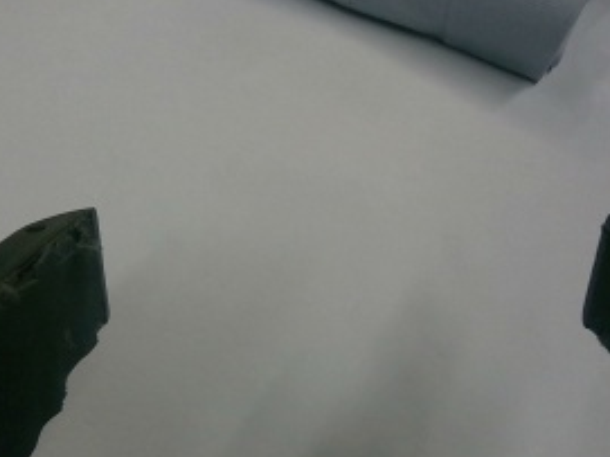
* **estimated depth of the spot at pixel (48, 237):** 8 centimeters.
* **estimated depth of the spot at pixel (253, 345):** 16 centimeters.
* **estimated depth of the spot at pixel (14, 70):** 22 centimeters.
